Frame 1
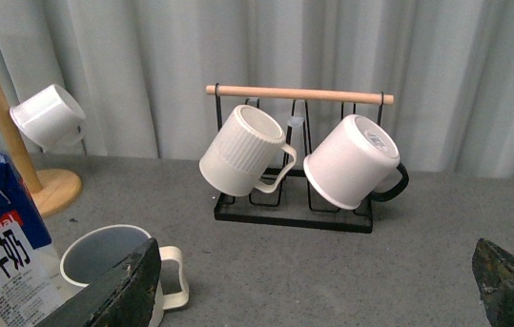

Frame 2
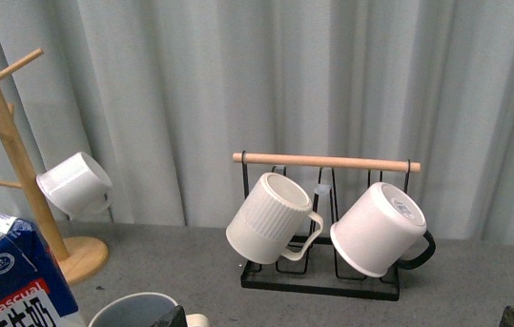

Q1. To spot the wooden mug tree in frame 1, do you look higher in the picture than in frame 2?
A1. yes

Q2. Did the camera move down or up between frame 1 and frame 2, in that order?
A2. up

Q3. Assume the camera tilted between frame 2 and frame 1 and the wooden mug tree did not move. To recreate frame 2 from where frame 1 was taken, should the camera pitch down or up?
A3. up

